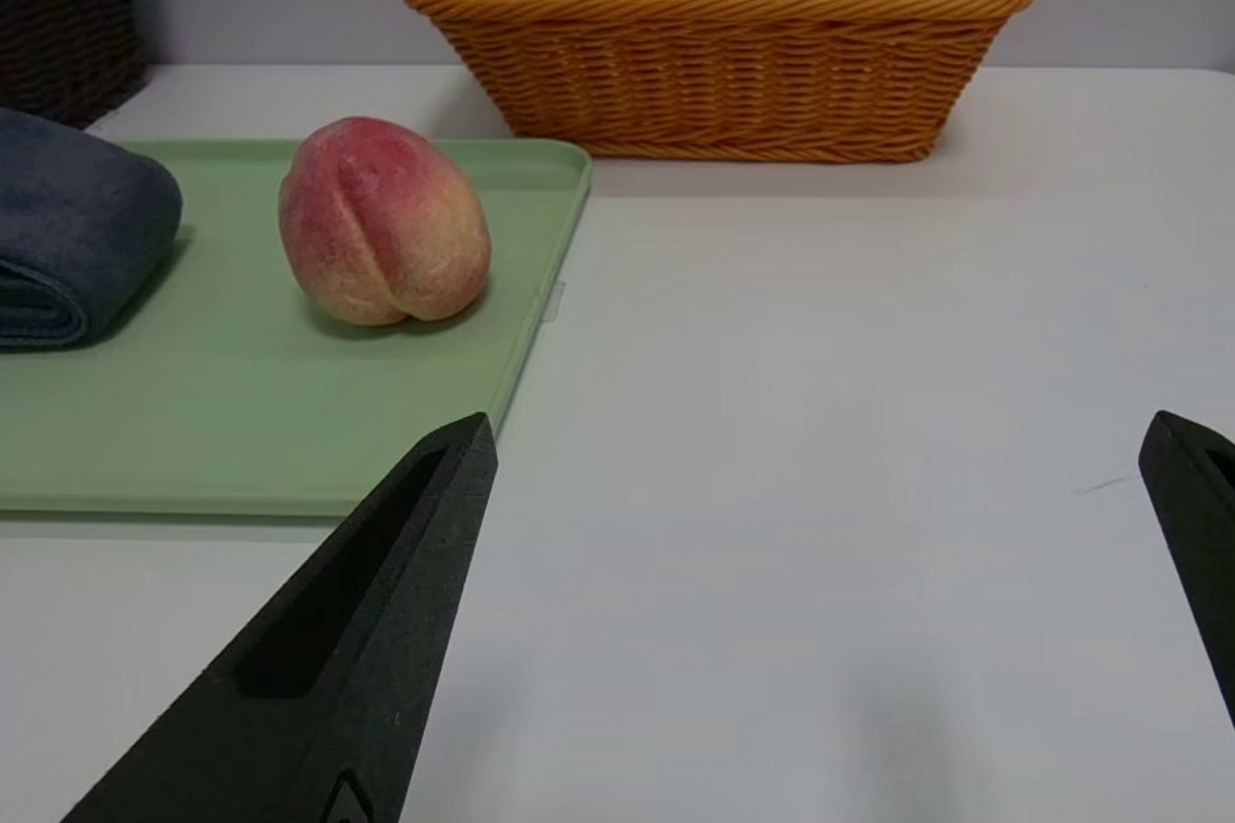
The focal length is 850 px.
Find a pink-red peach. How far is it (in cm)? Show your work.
Pixel: (383, 220)
Endpoints: (376, 117), (392, 325)
Span in the image = sqrt((392 - 376)^2 + (325 - 117)^2) = 209 px
Real span ≈ 7.3 cm
Depth = focal length * real span / span in the image = 850 * 7.3 / 209 = 29.7 cm
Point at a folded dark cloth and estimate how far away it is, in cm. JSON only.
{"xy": [16, 223], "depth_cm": 30.4}
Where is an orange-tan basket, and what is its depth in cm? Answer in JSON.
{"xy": [722, 80], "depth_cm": 41.4}
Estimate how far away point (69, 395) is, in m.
0.301
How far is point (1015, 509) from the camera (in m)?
0.263
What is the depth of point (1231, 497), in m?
0.095
